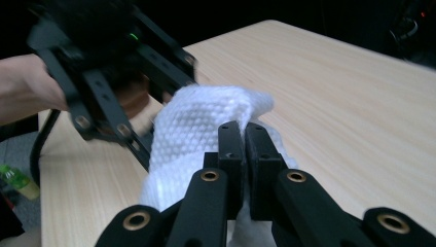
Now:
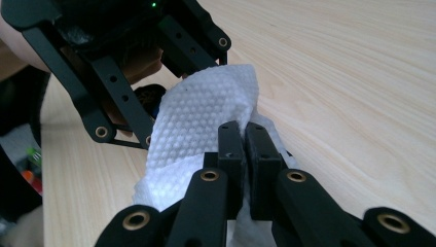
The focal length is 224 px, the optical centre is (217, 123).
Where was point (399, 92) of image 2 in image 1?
[339, 151]
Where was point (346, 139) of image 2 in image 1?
hidden
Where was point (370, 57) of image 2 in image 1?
[323, 119]
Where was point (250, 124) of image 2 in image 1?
on the gripper
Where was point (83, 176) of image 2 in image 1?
[80, 207]
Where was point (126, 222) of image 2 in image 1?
on the gripper
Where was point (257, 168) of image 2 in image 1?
on the gripper
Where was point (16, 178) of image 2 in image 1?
out of view
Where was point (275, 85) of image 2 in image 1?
hidden
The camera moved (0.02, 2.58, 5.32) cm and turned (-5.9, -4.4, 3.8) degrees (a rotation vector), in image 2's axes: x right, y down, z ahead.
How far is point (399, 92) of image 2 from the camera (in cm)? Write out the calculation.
Same point in image 1: (339, 151)
Lens distortion: small
With the camera's turn undone = (339, 151) rotated by (5.9, 4.4, -3.8) degrees = (362, 120)
Shift in x = 362 - 399 = -37 px
Pixels from centre = 362 - 217 = 145 px
Depth = (focal length × move right - pixels from centre × move ahead) / shift = (224 × 0.02 - 145 × 5.32) / (-37) = (4.48 - 771.4) / (-37) = -766.92 / (-37) = 20.7 cm
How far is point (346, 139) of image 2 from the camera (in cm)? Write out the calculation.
Same point in image 1: hidden, so can't triangulate
Depth by eye ≈ 18.4 cm
